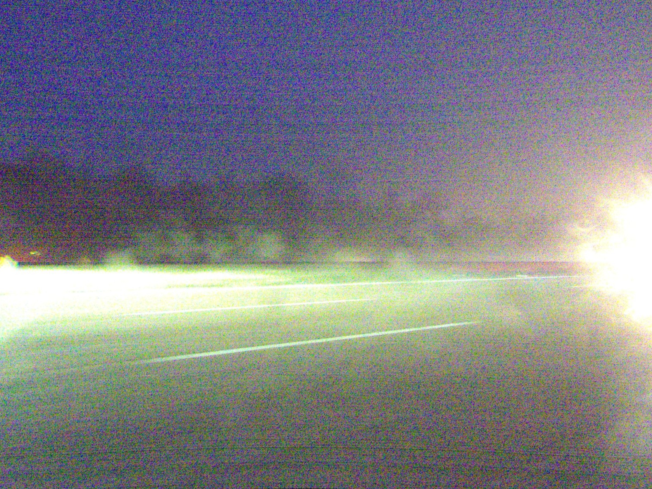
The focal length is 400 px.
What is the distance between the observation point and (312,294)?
11.8 m

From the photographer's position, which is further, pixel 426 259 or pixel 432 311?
pixel 426 259

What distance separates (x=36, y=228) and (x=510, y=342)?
23920 mm

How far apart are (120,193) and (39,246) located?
1648cm

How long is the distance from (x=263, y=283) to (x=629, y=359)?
36.2 ft

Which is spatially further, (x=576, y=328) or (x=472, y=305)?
(x=472, y=305)

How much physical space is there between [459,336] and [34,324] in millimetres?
7488

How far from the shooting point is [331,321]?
790cm

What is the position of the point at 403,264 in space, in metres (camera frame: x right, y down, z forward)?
(3.67, 0.91, 19.51)

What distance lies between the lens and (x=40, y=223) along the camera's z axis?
70.0 feet

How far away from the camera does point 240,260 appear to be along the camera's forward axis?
58.7 feet

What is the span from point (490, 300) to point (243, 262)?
334 inches

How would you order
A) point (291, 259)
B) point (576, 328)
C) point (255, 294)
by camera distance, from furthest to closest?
1. point (291, 259)
2. point (255, 294)
3. point (576, 328)

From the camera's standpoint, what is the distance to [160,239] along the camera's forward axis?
3894cm

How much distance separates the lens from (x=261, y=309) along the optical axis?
8.97 m

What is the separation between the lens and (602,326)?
8.17m

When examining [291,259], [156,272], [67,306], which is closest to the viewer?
[67,306]

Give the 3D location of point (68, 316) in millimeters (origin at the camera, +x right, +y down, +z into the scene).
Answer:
(-5078, 1352, 7635)

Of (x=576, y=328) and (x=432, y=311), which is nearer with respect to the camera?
(x=576, y=328)

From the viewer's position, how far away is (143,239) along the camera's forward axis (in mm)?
38465

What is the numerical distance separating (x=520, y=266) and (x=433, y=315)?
18.3 metres

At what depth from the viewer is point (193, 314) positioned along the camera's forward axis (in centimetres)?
816

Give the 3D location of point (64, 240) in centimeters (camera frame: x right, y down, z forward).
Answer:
(-2319, -37, 3439)
